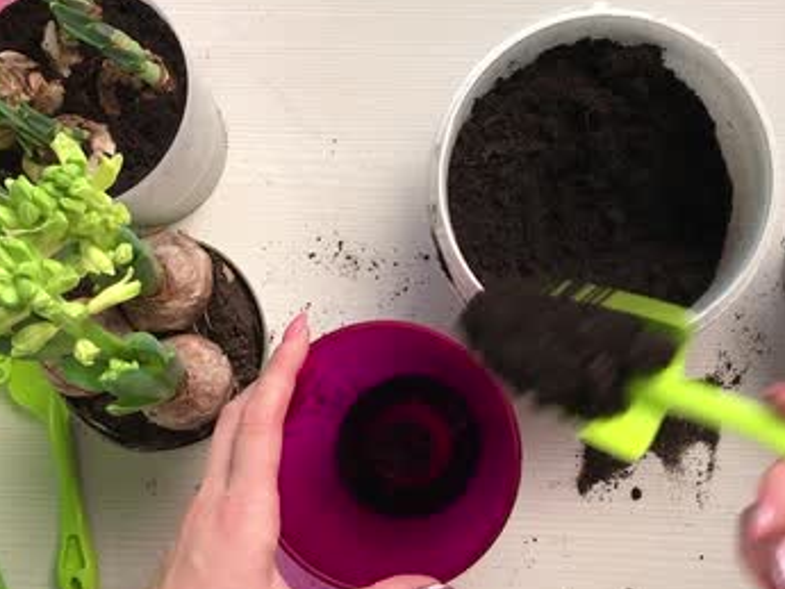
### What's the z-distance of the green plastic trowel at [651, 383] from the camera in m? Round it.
0.60 m

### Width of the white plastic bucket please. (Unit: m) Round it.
0.16 m

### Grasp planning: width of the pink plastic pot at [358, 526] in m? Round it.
0.12 m

